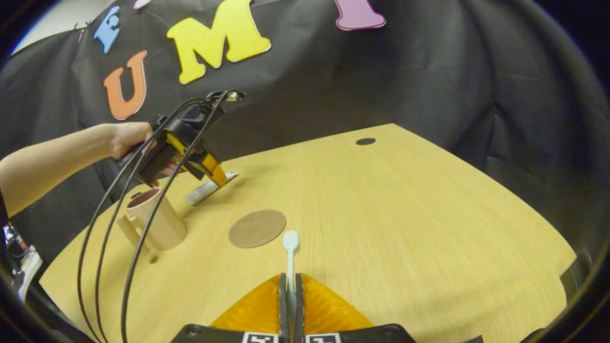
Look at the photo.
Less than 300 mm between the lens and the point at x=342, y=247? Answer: Yes
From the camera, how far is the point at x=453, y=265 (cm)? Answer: That's 14.8 cm.
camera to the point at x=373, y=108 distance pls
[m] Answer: Its depth is about 0.608 m.
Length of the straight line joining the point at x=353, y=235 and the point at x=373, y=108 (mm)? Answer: They're about 502 mm apart.
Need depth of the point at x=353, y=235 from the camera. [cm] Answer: The point at x=353, y=235 sits about 23.5 cm away.
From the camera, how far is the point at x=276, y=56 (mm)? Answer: The point at x=276, y=56 sits about 554 mm away.
